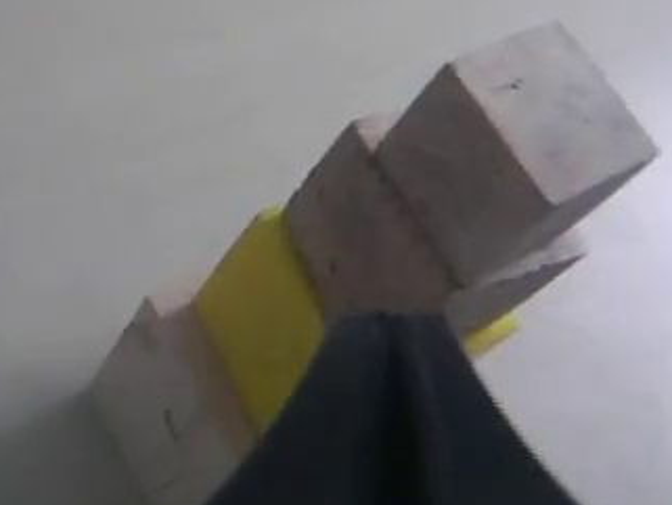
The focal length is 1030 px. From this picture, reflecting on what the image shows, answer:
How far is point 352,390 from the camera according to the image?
0.322 ft

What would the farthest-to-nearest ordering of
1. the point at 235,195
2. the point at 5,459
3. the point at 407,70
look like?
the point at 407,70
the point at 235,195
the point at 5,459

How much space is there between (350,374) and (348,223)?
0.15 meters

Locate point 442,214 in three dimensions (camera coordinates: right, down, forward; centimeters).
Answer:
(2.4, -0.8, 22.7)

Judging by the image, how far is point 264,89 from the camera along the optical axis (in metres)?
0.48

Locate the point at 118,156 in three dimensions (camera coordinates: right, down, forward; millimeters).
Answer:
(-90, -40, 430)

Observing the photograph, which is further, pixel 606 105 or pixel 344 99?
pixel 344 99

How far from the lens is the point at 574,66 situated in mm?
223

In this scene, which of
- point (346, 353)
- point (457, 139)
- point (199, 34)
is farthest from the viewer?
point (199, 34)

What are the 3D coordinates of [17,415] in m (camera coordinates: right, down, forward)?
(-0.108, 0.054, 0.369)

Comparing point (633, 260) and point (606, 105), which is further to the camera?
point (633, 260)

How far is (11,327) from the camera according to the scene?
1.249 feet

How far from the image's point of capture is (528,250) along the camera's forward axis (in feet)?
0.78

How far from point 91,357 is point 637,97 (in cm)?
36.1

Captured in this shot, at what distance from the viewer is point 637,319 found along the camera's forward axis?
1.679 feet

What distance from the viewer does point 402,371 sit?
102 millimetres

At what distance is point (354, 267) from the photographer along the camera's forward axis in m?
0.26

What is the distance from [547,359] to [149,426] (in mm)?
201

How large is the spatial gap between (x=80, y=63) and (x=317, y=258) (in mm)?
222

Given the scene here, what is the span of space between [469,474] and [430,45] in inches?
18.75

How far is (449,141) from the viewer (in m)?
0.22

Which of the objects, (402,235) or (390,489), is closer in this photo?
(390,489)
